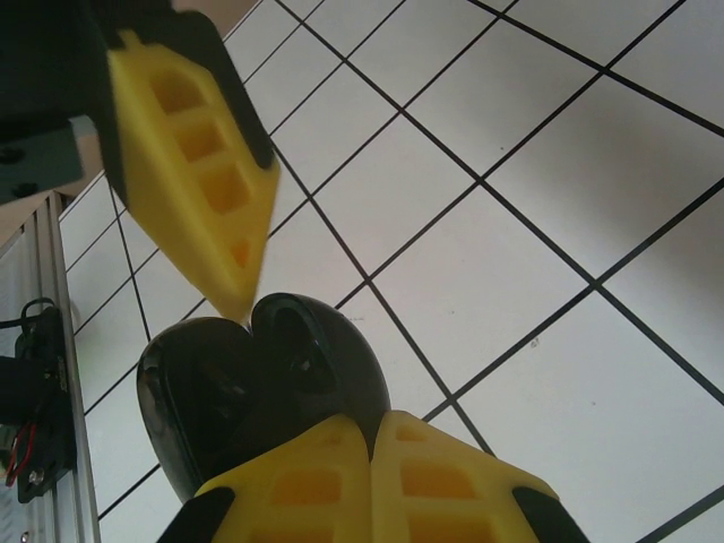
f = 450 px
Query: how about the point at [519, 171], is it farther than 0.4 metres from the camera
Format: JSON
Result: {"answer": false}
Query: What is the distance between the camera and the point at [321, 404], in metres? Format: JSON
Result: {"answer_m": 0.093}
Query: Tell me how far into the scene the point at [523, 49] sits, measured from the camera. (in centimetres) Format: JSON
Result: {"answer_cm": 31.3}
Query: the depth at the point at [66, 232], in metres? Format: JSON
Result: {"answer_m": 0.570}
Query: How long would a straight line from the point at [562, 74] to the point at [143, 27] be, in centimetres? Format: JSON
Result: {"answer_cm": 27.5}
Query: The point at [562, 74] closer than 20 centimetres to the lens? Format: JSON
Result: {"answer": false}
